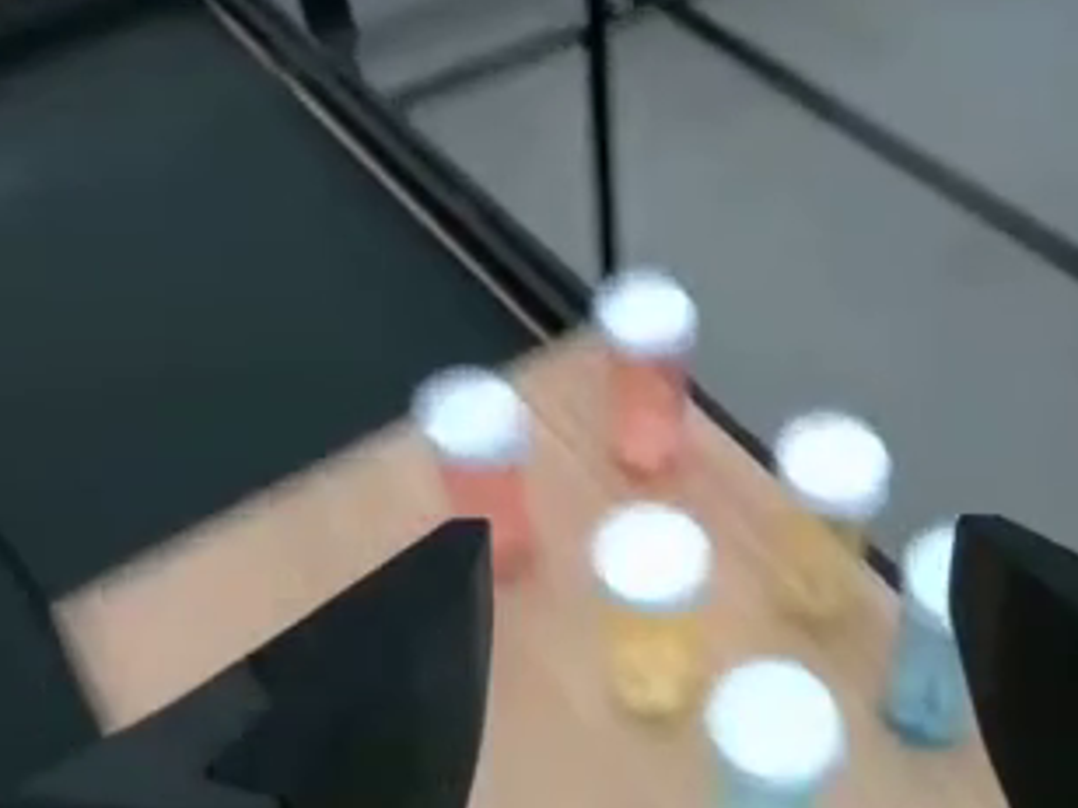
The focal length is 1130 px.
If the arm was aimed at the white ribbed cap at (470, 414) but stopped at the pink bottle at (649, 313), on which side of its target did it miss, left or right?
right
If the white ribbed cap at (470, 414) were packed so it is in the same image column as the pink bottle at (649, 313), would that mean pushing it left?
no
